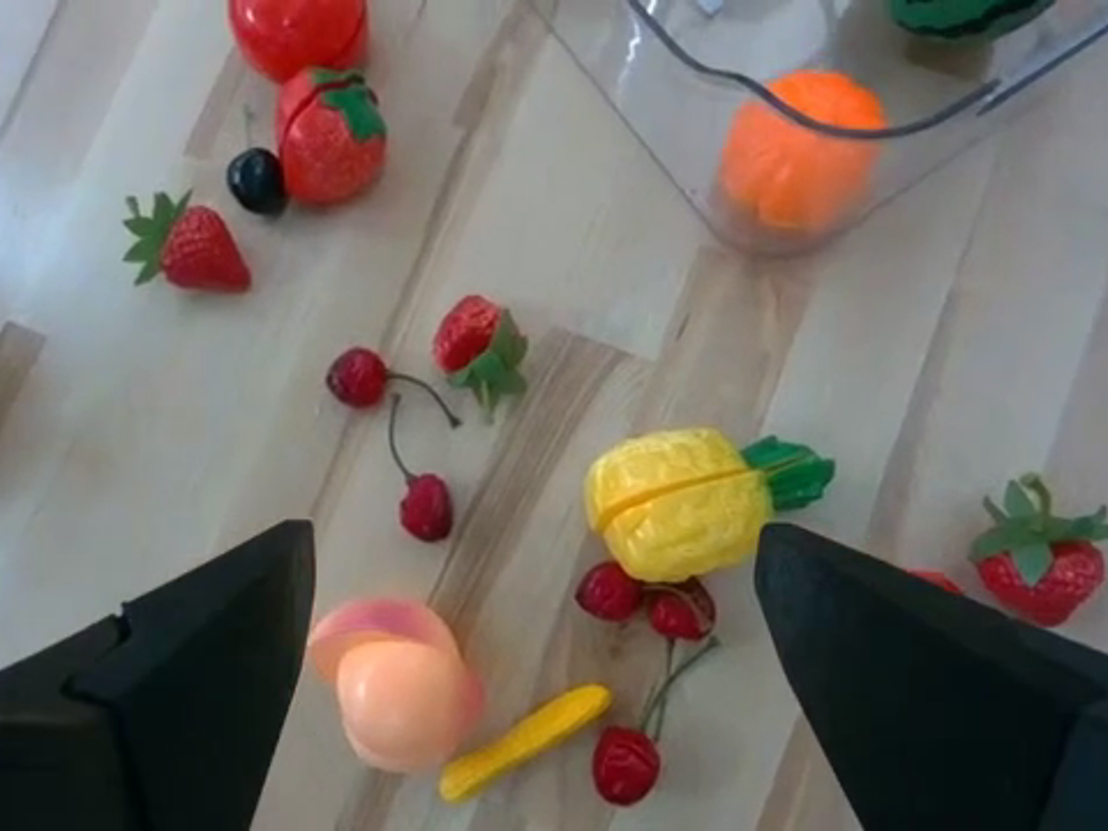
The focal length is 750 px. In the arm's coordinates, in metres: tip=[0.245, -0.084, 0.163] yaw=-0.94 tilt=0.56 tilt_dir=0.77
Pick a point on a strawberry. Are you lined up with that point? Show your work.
Strawberry: at (1035, 555)
Going straight down, the gripper lands at: (539, 567)
Offset right in the image ≈ 0.148 m
Offset up in the image ≈ 0.002 m
Image right, in the arm's axes = (cos(yaw), sin(yaw)) = (cos(-0.94), sin(-0.94)) = (0.590, -0.808)
Image up, in the arm's axes = (-sin(yaw), cos(yaw)) = (0.808, 0.590)
Move = offset right * image right + offset up * image up = 0.148 * (0.590, -0.808) + 0.002 * (0.808, 0.590) = (0.089, -0.118) m
Goal = tip + move = (0.245, -0.084) + (0.089, -0.118) = (0.334, -0.202) m
Length of the move = sqrt(0.089^2 + (-0.118)^2) = 0.148 m
Lined up (within 0.02 m)? 0.148 >= 0.02, so no
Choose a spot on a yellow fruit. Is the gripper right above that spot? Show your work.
Yellow fruit: at (686, 495)
Going straight down, the gripper lands at: (539, 567)
Offset right in the image ≈ 0.045 m
Offset up in the image ≈ 0.021 m
Image right, in the arm's axes = (cos(yaw), sin(yaw)) = (cos(-0.94), sin(-0.94)) = (0.590, -0.808)
Image up, in the arm's axes = (-sin(yaw), cos(yaw)) = (0.808, 0.590)
Move = offset right * image right + offset up * image up = 0.045 * (0.590, -0.808) + 0.021 * (0.808, 0.590) = (0.044, -0.024) m
Goal = tip + move = (0.245, -0.084) + (0.044, -0.024) = (0.289, -0.108) m
Length of the move = sqrt(0.044^2 + (-0.024)^2) = 0.050 m
Lined up (within 0.02 m)? 0.050 >= 0.02, so no
